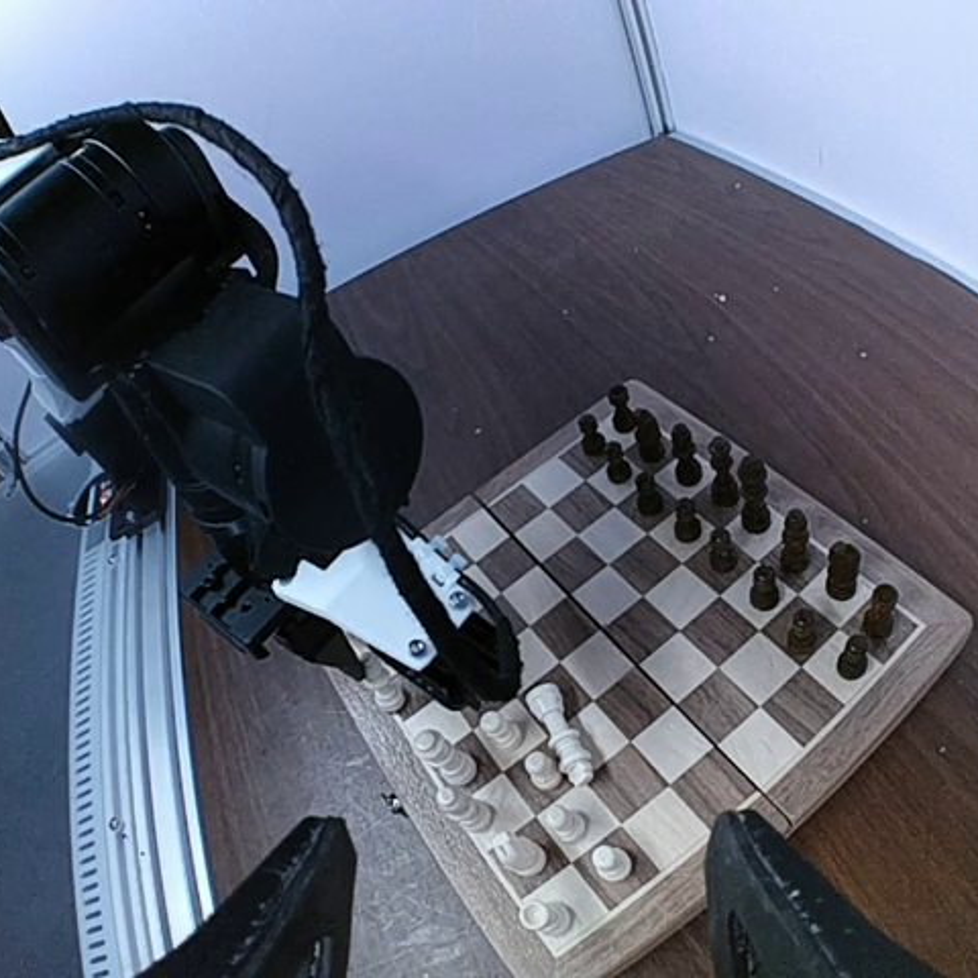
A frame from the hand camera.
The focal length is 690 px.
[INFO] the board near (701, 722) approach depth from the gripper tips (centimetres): 18
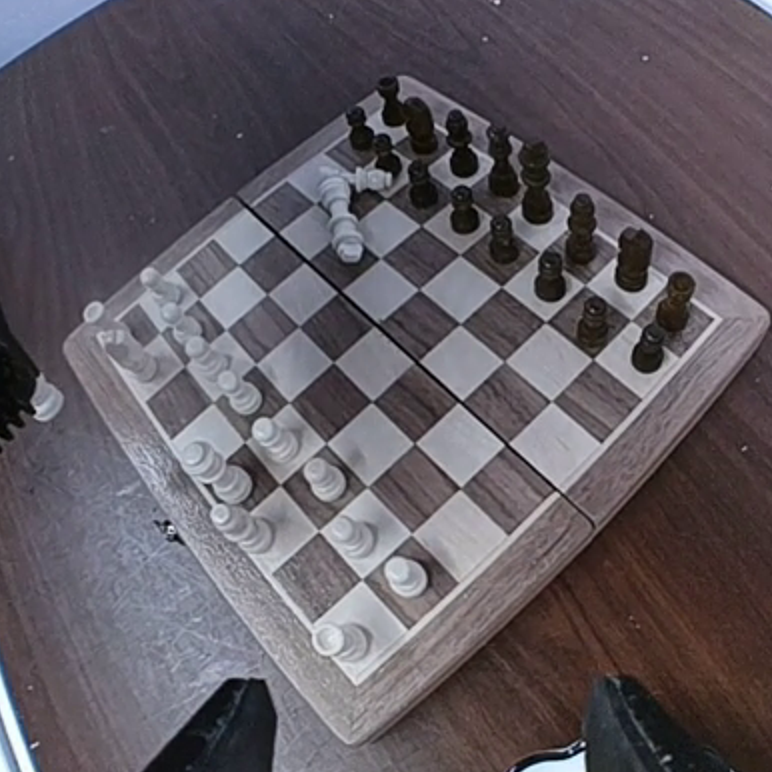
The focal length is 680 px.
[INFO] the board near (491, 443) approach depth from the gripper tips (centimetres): 20
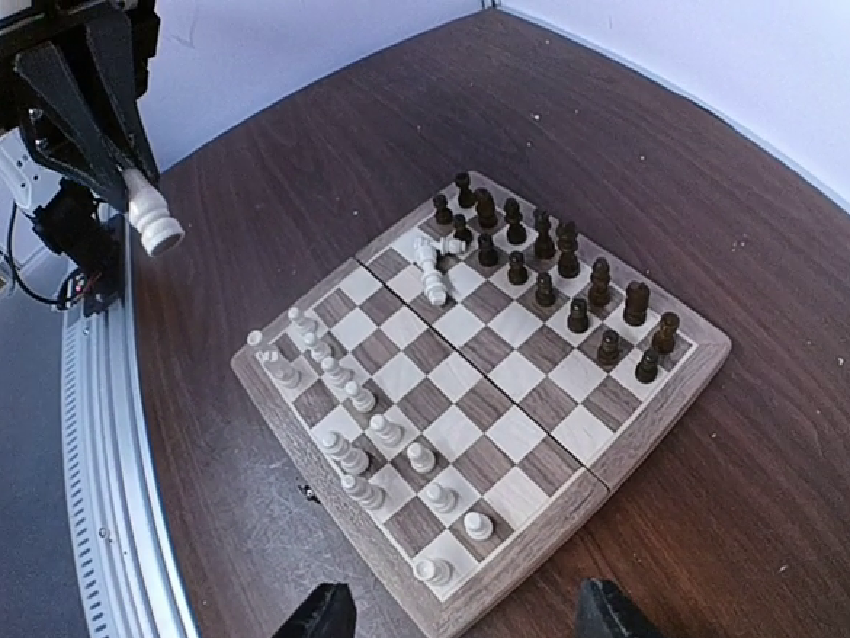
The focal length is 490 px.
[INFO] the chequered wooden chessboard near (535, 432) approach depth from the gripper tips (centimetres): 20
